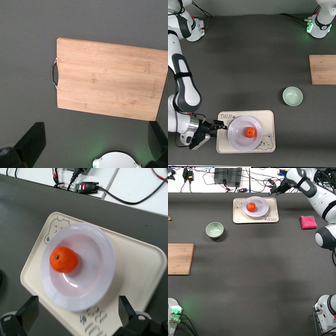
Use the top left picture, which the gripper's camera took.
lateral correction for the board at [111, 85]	right
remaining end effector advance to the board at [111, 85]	0.381 m
